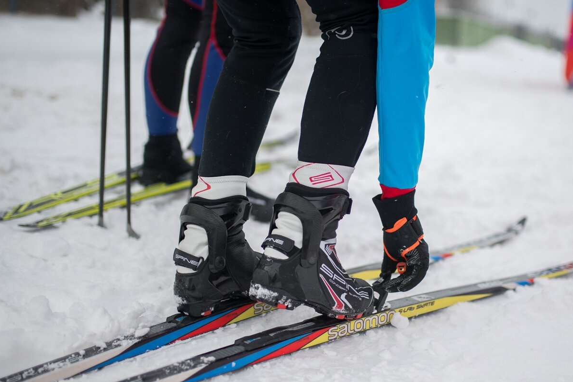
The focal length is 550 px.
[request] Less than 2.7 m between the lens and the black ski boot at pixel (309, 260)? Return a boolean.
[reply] True
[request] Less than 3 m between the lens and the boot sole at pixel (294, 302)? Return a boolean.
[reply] True
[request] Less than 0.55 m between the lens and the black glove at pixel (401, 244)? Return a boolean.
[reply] False
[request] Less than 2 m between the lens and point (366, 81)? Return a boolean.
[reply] True
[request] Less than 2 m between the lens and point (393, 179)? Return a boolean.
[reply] True
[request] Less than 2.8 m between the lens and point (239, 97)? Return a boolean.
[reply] True
